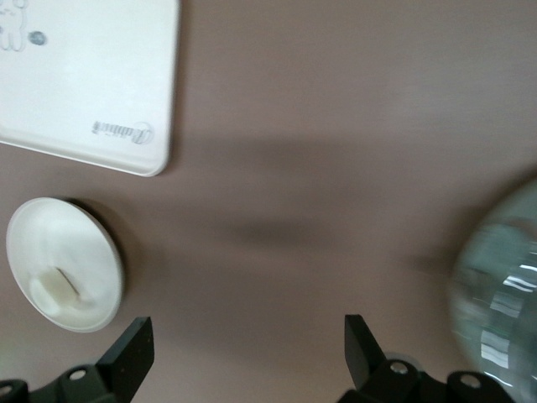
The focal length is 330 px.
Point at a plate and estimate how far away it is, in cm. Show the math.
Position in the image: (83, 252)
Opposite edges: (25, 203), (106, 324)
Span in the image = √((106 − 25)² + (324 − 203)²) = 146 px
True span ≈ 20.6 cm
Depth = focal length × true span / span in the image = 330 × 20.6 / 146 = 46.6 cm
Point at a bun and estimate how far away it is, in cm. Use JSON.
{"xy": [57, 288], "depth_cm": 47.7}
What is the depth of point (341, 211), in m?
0.34
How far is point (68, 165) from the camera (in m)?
0.44
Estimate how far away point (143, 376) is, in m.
0.14
